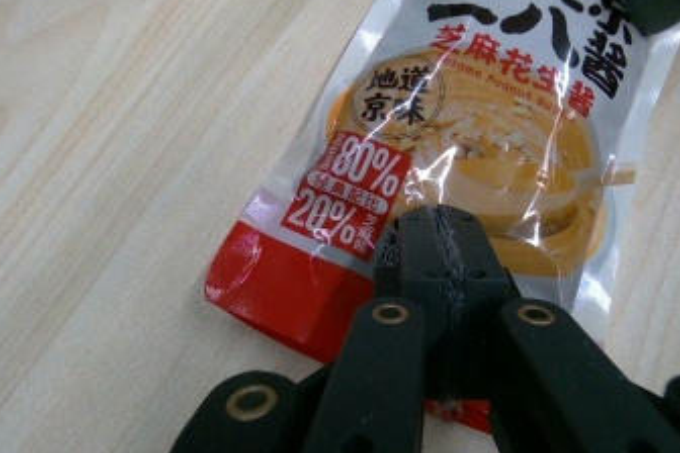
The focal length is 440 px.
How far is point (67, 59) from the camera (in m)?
0.122
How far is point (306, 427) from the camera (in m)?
0.060
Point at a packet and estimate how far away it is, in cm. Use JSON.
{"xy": [480, 114], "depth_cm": 11.0}
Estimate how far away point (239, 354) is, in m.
0.101
